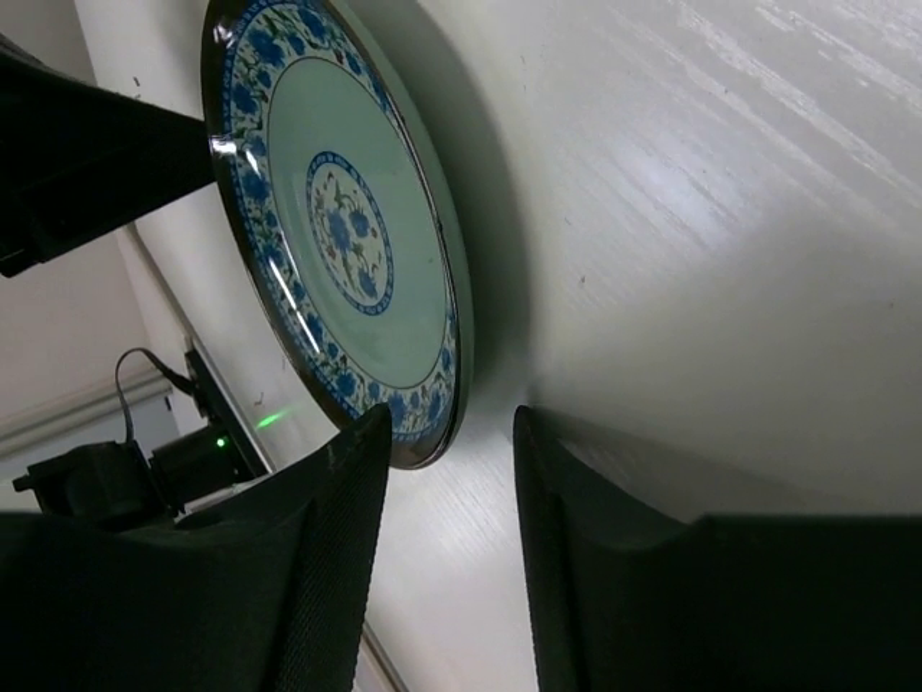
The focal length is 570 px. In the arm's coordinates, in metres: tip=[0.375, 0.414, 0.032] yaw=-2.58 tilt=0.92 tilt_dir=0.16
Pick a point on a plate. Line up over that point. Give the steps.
Plate: at (337, 198)
Spot straight below the gripper: (451, 414)
Offset right in the image: about -0.063 m
Offset up in the image: about 0.042 m
Image right, in the arm's axes = (cos(yaw), sin(yaw)) = (cos(-2.58), sin(-2.58)) = (-0.846, -0.533)
Image up, in the arm's axes = (-sin(yaw), cos(yaw)) = (0.533, -0.846)
Move = offset right * image right + offset up * image up = -0.063 * (-0.846, -0.533) + 0.042 * (0.533, -0.846) = (0.076, -0.002) m
Target = tip + move = (0.375, 0.414) + (0.076, -0.002) = (0.451, 0.412) m
Length of the move = sqrt(0.076^2 + (-0.002)^2) = 0.076 m
Lined up already (within 0.02 m)? 0.076 >= 0.02, so no
